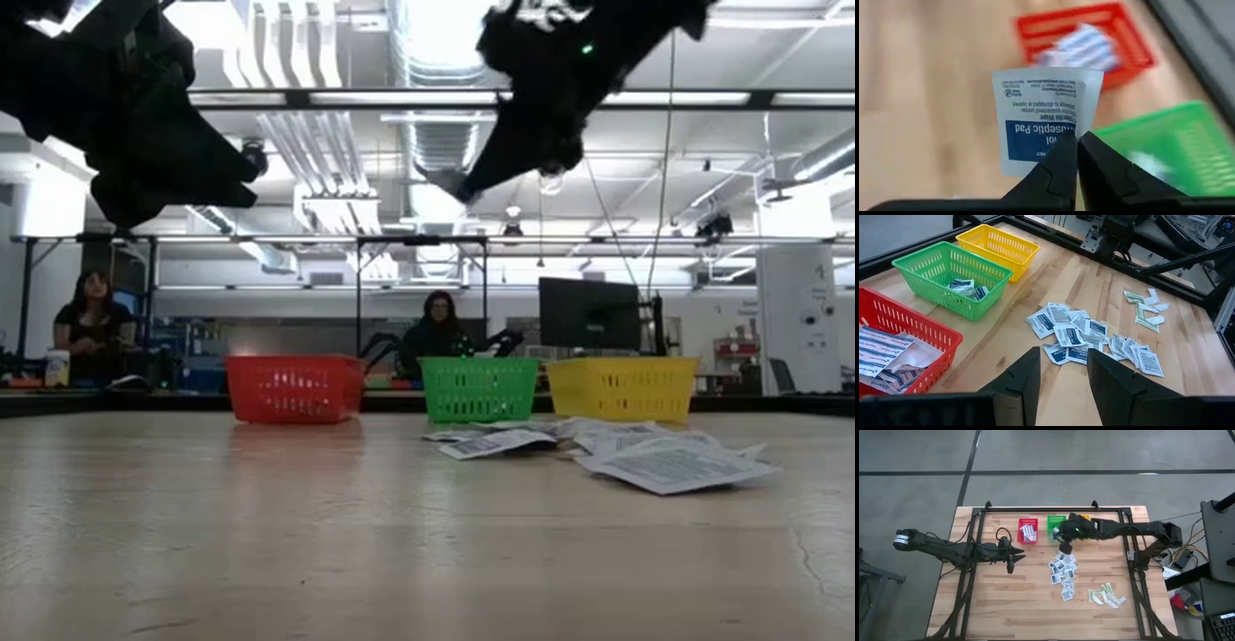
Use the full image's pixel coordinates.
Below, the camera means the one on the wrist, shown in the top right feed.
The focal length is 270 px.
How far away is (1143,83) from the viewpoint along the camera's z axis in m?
0.37

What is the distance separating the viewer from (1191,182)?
30.5 centimetres

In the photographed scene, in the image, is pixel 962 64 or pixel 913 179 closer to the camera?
pixel 913 179

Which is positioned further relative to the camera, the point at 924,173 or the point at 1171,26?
the point at 1171,26

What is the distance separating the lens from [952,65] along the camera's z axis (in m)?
0.36

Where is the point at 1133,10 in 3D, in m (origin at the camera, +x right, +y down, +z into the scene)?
(0.144, -0.157, 0.433)

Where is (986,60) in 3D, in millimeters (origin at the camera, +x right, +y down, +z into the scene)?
(-83, -62, 368)

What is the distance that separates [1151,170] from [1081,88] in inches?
9.54

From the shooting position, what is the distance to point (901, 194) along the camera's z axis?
28.3 cm

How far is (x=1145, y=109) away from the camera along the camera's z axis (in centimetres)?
34.7

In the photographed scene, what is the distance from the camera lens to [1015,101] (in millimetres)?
108

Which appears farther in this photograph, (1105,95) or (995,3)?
(995,3)

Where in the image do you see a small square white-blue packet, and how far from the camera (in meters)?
[1045, 117], 0.107 meters

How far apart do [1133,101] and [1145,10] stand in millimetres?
180

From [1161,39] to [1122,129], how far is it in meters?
0.20

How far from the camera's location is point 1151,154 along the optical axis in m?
0.31

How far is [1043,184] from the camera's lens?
0.06 metres

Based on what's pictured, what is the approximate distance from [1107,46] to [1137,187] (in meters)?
0.31
